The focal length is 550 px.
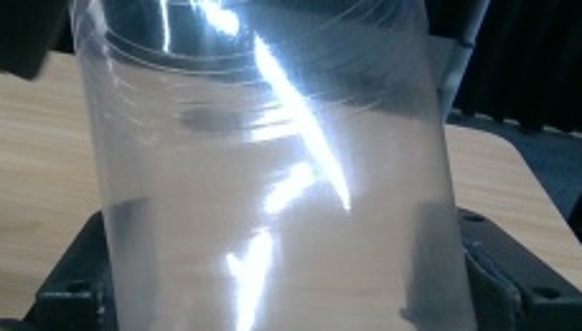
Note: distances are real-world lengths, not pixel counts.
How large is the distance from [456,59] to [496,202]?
1.36 metres

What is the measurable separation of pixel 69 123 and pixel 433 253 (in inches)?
13.80

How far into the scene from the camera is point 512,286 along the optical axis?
0.08 metres

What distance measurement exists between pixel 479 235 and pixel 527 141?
2255 mm

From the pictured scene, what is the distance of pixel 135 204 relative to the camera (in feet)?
0.23

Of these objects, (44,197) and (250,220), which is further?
(44,197)

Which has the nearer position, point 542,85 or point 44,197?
point 44,197

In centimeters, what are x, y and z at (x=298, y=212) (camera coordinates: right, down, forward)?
(0.1, 0.6, 7.0)

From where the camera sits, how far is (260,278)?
0.07 meters

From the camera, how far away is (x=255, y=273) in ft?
0.22

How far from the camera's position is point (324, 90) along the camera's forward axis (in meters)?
0.07

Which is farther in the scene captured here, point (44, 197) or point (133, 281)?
point (44, 197)

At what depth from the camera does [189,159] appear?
70mm

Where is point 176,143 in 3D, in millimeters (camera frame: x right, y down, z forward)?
(-15, -3, 70)

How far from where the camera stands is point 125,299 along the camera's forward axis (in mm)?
69

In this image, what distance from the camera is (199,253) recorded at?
0.07 meters

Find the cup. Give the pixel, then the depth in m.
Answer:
(275, 169), 0.071 m
